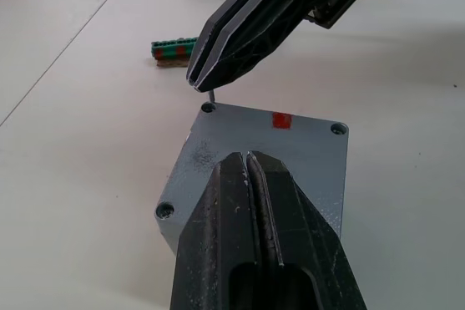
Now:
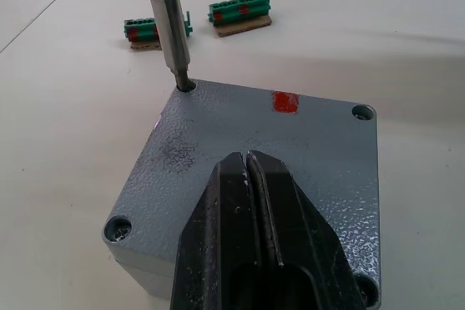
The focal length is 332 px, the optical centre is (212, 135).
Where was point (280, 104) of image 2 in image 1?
[278, 122]
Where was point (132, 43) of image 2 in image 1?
[158, 62]
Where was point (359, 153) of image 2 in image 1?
[338, 162]
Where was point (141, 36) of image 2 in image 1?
[165, 55]
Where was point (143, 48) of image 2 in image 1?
[167, 66]
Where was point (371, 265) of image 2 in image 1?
hidden
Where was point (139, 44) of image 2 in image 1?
[164, 62]
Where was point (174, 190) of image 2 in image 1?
[202, 190]
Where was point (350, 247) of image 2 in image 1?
hidden
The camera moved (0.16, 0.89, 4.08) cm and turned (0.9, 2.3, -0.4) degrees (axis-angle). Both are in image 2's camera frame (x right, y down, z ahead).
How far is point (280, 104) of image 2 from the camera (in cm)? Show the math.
In image 1: (278, 122)
Lens distortion: small
Without the rotation = (278, 122) rotated by (-0.9, -2.3, 0.4) degrees = (264, 128)
Shift in y = 128 − 104 = 24 px
Pixels from centre = 128 − 135 = -7 px
Depth = (focal length × move down − pixels from centre × move ahead) / shift = (332 × 0.89 − (-7) × 4.08) / 24 = (295.48 − (-28.56)) / 24 = 324.04 / 24 = 13.5 cm
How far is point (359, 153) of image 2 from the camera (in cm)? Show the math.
In image 1: (338, 162)
Lens distortion: small
Without the rotation = (338, 162) rotated by (-0.9, -2.3, 0.4) degrees = (323, 168)
Shift in x = 323 − 359 = -36 px
Pixels from centre = 323 − 212 = 111 px
Depth = (focal length × move right − pixels from centre × move ahead) / shift = (332 × 0.16 − 111 × 4.08) / (-36) = (53.12 − 452.88) / (-36) = -399.76 / (-36) = 11.1 cm
